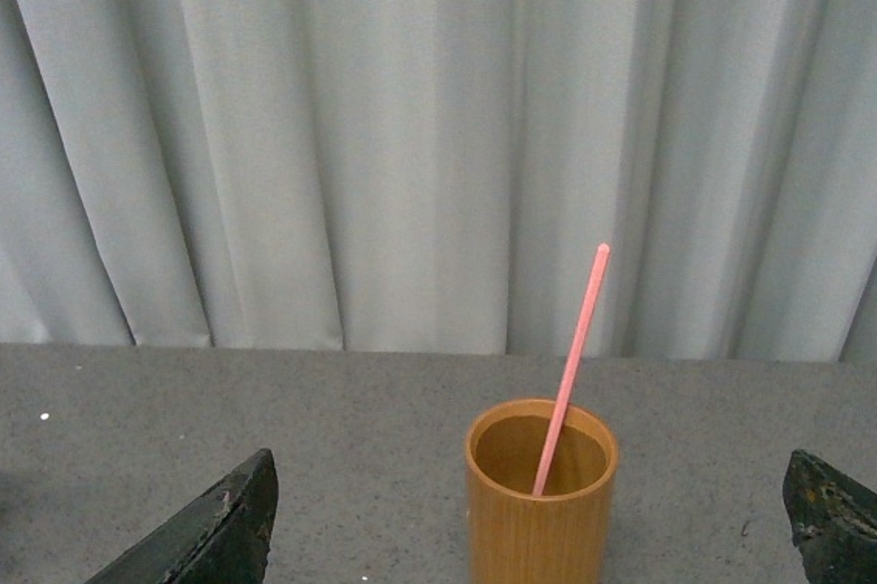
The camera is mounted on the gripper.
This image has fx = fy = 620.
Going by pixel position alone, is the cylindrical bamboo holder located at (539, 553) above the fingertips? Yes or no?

No

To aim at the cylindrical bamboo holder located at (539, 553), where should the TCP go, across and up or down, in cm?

2.9 cm right and 19.4 cm down

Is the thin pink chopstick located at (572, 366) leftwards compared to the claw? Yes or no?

No

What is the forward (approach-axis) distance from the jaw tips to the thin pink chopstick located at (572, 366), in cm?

22.1 cm

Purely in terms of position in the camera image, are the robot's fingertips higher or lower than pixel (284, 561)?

Higher

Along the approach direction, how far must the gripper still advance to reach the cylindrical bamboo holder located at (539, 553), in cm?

14.4 cm

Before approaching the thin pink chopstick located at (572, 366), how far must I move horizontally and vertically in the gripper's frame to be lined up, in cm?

5.1 cm right and 12.7 cm down

